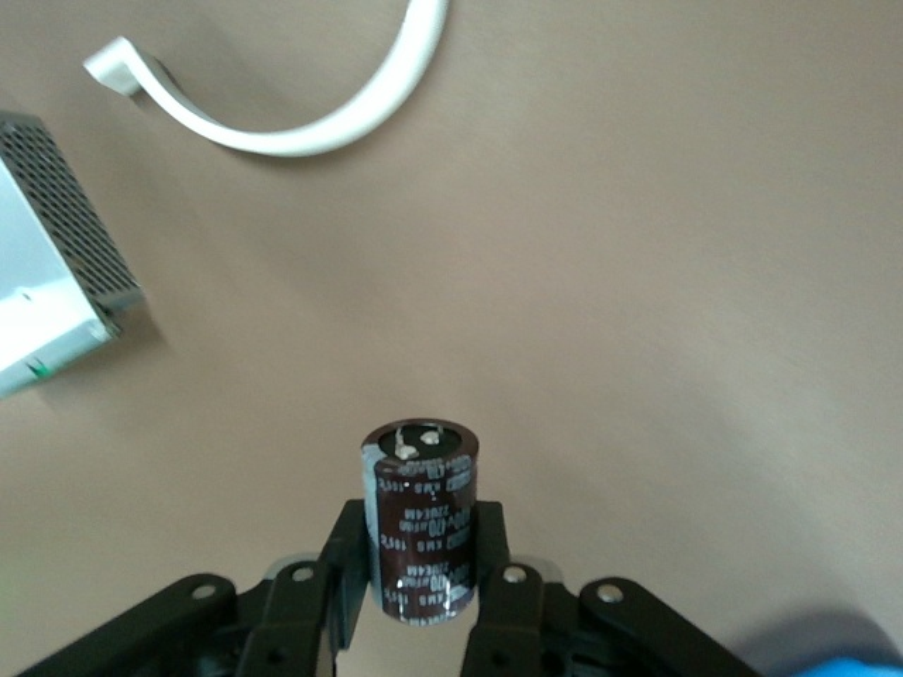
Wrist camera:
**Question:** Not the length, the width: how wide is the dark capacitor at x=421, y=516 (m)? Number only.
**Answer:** 0.027

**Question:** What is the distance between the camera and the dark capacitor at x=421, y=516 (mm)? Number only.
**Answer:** 133

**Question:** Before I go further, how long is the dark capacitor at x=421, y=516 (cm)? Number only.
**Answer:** 5.3

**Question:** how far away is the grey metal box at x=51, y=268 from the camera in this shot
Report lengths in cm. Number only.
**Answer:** 26.9

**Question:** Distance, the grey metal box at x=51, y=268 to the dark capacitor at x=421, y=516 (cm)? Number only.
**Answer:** 24.9

